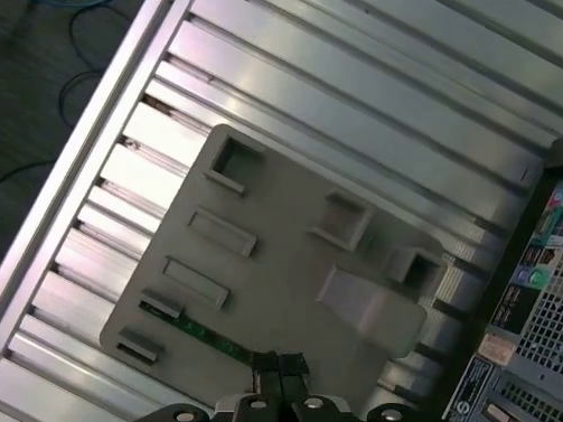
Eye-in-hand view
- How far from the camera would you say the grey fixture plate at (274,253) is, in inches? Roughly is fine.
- ~14 in
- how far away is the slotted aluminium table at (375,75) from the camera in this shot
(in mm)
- ~382 mm
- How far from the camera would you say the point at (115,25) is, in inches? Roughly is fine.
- ~46 in
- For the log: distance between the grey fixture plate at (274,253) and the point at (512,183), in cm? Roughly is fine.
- ~21 cm
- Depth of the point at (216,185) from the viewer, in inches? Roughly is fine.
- ~14 in
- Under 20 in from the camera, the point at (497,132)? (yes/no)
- yes
